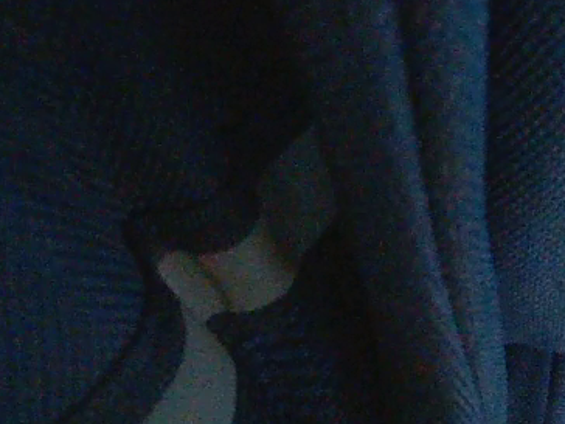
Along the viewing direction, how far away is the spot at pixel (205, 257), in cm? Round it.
6
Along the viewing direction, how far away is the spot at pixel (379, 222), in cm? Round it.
6
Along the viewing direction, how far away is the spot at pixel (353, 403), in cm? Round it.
7
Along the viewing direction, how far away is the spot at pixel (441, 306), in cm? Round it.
7
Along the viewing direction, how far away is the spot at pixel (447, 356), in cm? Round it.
7
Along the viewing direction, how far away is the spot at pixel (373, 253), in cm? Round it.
6
